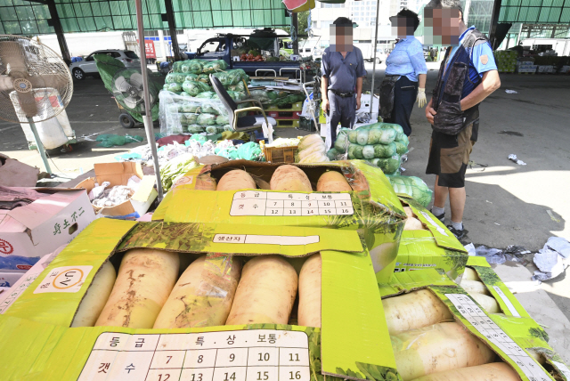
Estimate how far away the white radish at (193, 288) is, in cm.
101.3
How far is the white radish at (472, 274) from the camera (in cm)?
186.5
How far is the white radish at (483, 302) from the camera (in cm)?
157.5
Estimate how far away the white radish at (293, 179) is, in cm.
157.8
